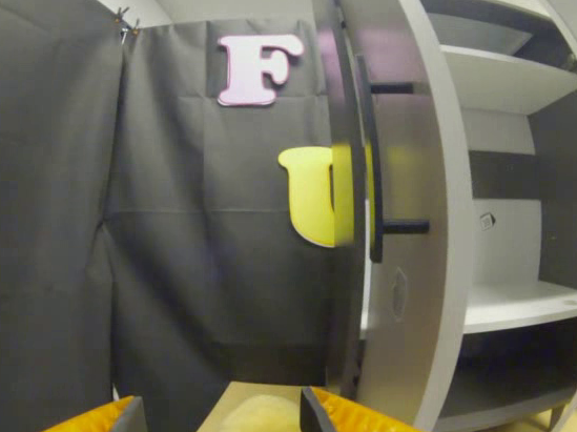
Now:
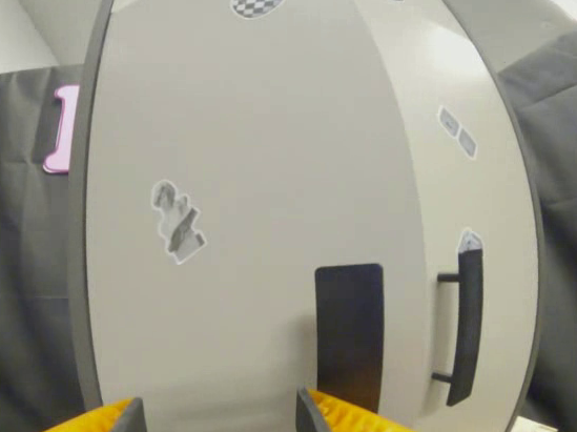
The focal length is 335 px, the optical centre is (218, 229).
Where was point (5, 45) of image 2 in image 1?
[138, 5]
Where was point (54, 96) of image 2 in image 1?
[217, 44]
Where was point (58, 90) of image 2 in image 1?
[220, 40]
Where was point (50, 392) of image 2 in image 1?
[224, 302]
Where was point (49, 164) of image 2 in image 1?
[224, 98]
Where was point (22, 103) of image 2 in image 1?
[185, 50]
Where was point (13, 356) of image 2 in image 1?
[189, 267]
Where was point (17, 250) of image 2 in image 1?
[200, 170]
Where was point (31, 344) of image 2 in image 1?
[210, 254]
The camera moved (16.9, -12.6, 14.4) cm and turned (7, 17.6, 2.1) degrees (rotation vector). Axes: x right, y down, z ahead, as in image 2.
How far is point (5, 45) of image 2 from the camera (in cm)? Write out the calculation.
Same point in image 1: (138, 5)
Lens distortion: too large to triangulate
Depth ≈ 153.0 cm
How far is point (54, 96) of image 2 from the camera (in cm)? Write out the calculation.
Same point in image 1: (217, 44)
Lens distortion: too large to triangulate
Depth ≈ 89.2 cm
